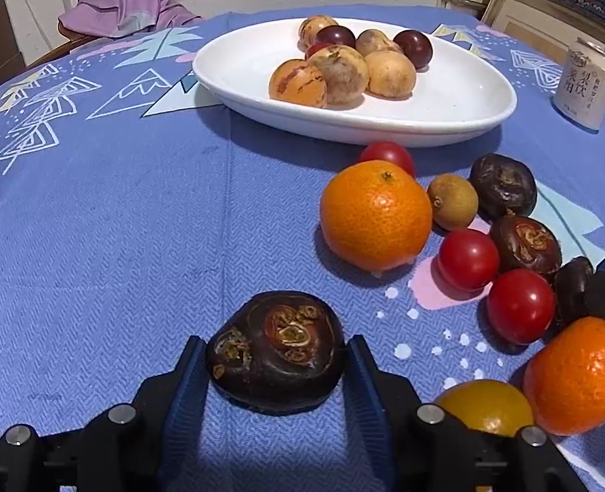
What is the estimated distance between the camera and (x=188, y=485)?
0.10 meters

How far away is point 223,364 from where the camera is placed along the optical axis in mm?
108

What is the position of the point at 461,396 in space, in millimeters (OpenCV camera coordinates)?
(50, 46, 97)

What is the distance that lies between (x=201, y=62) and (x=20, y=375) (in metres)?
0.24

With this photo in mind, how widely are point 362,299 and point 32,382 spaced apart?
146mm

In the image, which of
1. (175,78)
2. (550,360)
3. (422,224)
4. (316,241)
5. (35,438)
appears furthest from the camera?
(175,78)

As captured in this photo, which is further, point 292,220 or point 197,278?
point 292,220

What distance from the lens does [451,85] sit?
286mm

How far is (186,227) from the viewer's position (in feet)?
0.56

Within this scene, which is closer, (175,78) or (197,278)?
(197,278)

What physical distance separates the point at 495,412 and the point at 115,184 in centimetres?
22.0

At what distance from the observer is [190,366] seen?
0.328 feet

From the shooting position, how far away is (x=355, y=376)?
4.10 inches

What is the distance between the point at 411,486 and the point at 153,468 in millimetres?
55

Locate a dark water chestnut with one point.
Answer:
(278,349)

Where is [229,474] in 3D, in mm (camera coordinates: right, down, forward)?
(-23, 75, 99)

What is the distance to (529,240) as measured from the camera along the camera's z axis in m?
0.14

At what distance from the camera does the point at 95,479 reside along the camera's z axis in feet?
0.16
